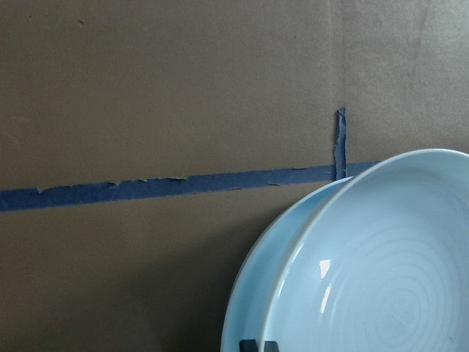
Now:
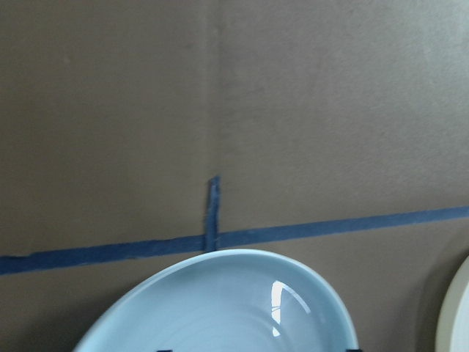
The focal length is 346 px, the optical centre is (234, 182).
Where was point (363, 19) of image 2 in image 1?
out of view
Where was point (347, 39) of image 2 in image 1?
out of view
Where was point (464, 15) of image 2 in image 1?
out of view
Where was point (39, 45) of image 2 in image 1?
out of view
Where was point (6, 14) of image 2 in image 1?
out of view
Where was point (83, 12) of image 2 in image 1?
out of view
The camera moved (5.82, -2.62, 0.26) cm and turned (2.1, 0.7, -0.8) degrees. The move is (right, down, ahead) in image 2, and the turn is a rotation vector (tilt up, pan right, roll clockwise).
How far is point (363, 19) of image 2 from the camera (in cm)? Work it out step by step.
Match in image 1: out of view, so can't triangulate
Depth ≈ 24.1 cm
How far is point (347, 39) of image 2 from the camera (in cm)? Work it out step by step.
Match in image 1: out of view, so can't triangulate
Depth ≈ 23.7 cm
